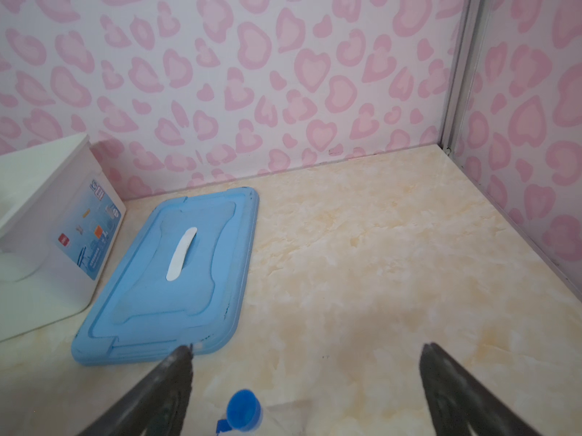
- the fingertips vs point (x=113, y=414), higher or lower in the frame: higher
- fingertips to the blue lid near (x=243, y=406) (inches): 2.5
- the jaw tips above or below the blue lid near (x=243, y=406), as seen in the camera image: above
